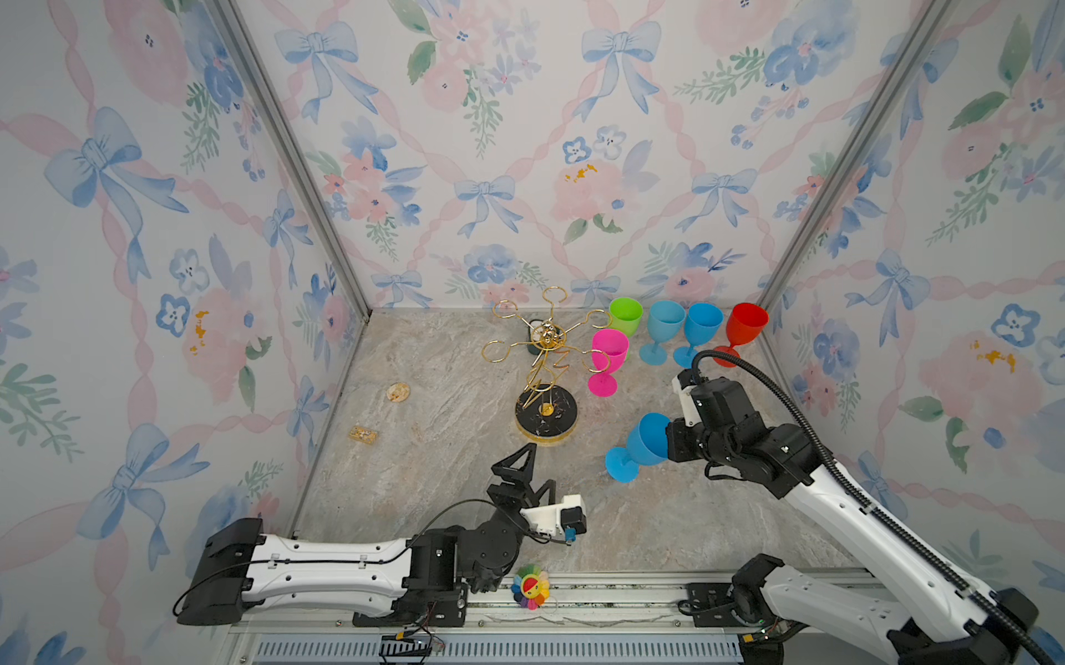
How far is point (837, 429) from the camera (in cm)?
93.6
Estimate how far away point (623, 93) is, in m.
0.826
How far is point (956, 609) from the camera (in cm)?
39.3
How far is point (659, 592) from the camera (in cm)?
78.2
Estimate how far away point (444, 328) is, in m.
1.193
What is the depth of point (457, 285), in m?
1.204
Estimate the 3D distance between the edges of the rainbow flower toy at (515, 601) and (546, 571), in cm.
7.4
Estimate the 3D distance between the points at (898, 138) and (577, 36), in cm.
64.4
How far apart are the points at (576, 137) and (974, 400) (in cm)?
84.7
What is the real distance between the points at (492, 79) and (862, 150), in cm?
77.6
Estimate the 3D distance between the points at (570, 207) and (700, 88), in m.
0.354
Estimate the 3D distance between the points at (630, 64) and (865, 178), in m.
0.557
